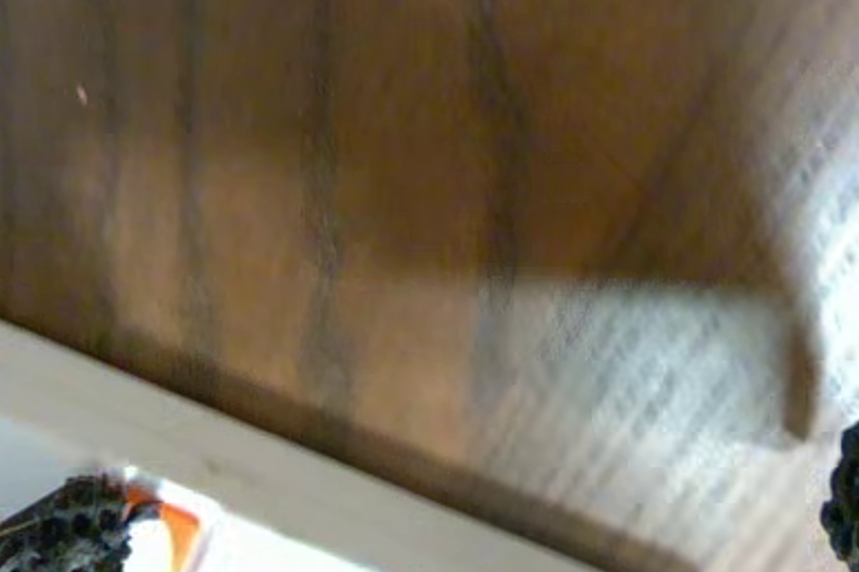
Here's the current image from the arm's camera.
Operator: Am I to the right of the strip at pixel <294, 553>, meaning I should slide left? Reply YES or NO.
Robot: YES
